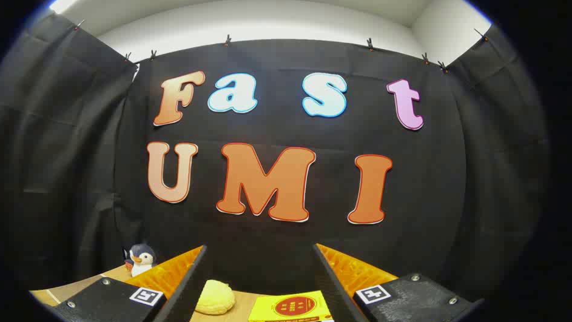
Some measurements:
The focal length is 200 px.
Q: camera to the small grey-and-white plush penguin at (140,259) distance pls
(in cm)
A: 47.4
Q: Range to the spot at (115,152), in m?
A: 0.848
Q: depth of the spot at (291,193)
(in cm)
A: 74.9
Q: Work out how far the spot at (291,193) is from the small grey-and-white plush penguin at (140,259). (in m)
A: 0.644
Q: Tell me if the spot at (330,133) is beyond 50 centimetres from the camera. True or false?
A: true
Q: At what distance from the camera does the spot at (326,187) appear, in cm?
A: 74.6
